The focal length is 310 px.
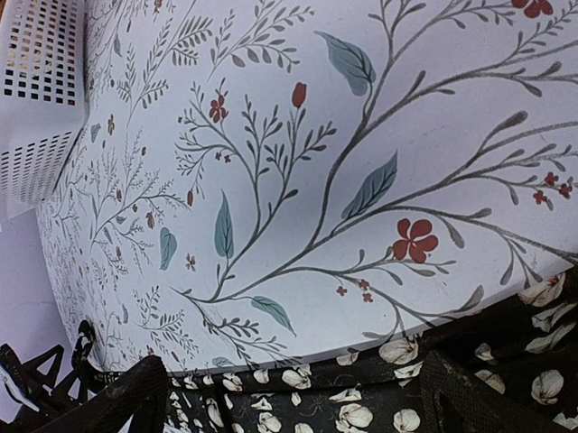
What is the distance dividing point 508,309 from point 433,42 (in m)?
0.087

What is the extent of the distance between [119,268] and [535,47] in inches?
12.02

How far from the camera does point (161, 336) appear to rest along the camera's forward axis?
0.214 metres

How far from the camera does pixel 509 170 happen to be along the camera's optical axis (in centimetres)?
7.4

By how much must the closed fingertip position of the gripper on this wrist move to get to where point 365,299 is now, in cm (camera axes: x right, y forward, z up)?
(2.6, 1.5, 2.1)

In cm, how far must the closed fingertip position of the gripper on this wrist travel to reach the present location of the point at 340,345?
3.1

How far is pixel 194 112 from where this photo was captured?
0.151m

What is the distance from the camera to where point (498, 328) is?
0.248ft

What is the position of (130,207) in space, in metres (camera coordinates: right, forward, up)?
(-0.120, 0.211, 0.005)

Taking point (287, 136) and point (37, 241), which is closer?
point (287, 136)

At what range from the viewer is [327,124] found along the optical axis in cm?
10.8

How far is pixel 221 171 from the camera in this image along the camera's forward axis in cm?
14.4

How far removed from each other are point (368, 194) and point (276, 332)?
0.079m

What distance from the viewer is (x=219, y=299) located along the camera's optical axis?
0.524ft

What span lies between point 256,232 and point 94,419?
99 millimetres

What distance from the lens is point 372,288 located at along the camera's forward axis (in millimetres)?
106

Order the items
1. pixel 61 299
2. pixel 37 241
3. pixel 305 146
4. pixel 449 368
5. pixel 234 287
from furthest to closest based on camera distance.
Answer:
pixel 37 241 > pixel 61 299 > pixel 234 287 > pixel 305 146 > pixel 449 368

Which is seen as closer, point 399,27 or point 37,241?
point 399,27

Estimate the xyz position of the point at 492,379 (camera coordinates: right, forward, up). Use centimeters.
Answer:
(6.6, 7.5, -5.4)

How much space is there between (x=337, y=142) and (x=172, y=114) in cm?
10.7

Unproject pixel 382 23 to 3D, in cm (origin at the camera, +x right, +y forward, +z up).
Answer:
(3.2, 8.9, 6.6)

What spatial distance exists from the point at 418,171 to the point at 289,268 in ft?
0.215

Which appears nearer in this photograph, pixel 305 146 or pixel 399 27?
pixel 399 27

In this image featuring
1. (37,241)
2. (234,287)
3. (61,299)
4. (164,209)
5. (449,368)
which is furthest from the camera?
(37,241)

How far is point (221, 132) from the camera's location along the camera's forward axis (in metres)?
0.141

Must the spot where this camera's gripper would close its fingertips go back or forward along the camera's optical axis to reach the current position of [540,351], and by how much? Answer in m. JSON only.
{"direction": "back", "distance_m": 0.028}

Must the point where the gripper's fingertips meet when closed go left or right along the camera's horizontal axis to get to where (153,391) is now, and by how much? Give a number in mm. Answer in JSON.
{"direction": "left", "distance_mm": 45}
